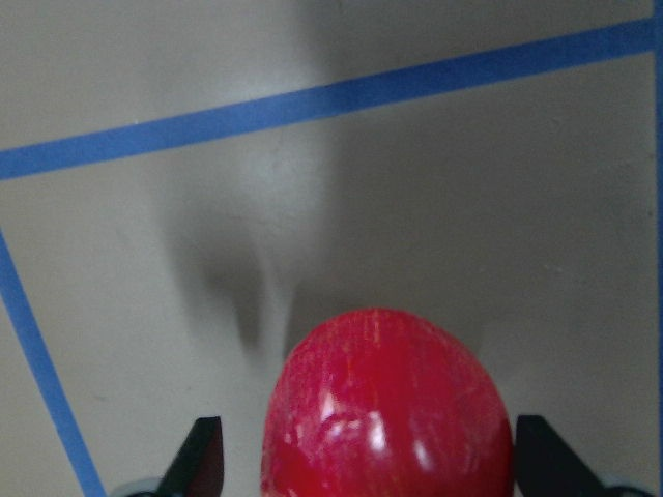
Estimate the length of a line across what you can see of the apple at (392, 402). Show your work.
Real size ≈ 7.4 cm
Opposite edges: (269, 402), (502, 402)
Apparent size = 502 − 269 = 233 px
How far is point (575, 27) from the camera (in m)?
0.15
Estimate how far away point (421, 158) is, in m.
0.16
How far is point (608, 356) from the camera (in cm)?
17.8
